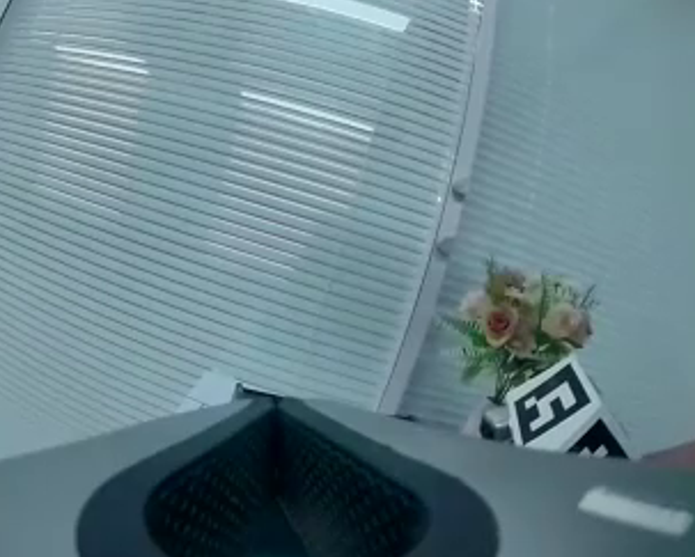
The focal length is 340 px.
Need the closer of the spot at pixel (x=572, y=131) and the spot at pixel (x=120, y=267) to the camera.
The spot at pixel (x=120, y=267)
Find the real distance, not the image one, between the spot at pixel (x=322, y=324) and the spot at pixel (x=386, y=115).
~40.1cm
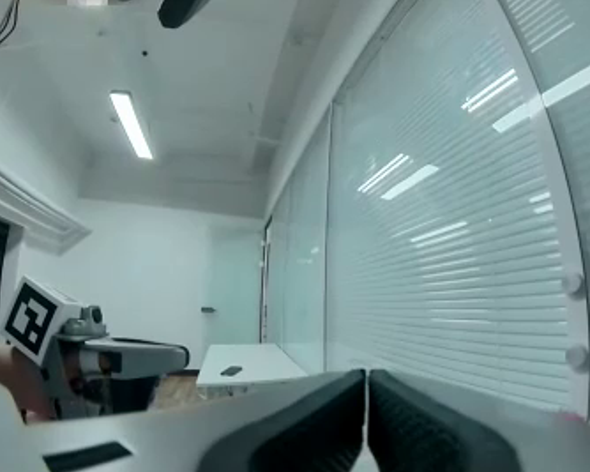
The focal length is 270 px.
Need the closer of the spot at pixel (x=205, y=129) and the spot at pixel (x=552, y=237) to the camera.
The spot at pixel (x=552, y=237)
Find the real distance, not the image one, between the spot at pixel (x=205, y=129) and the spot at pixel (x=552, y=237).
~415.2cm
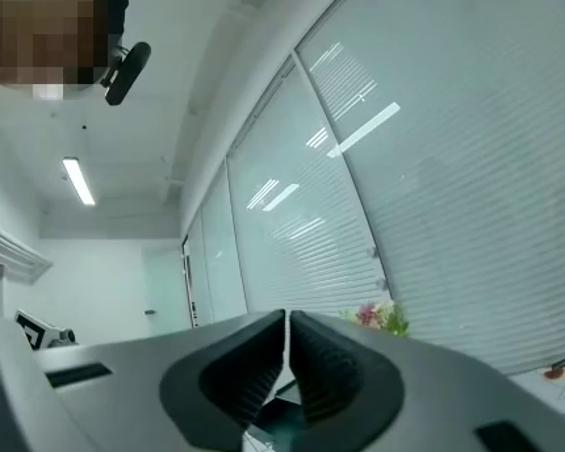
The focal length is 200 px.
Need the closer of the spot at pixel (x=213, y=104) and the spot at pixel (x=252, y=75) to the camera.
The spot at pixel (x=252, y=75)
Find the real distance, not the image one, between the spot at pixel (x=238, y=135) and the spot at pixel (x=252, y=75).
~51.9cm
